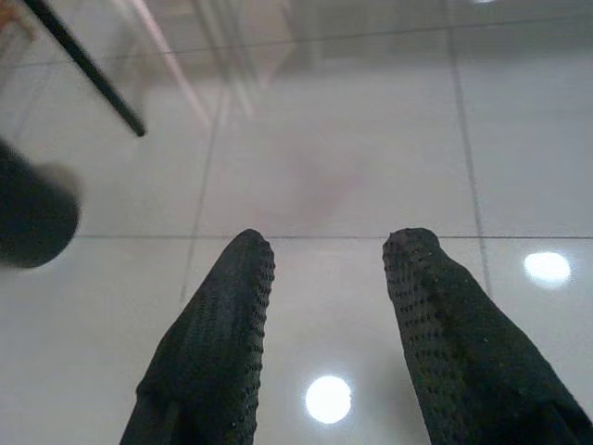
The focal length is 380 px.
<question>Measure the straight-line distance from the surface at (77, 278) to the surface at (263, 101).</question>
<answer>57.0 cm.</answer>
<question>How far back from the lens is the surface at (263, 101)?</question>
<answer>89.2 cm.</answer>
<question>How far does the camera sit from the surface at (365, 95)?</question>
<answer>86.1 cm.</answer>
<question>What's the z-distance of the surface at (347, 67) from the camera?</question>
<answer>89.9 cm.</answer>
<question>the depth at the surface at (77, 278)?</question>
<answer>80.0 cm.</answer>
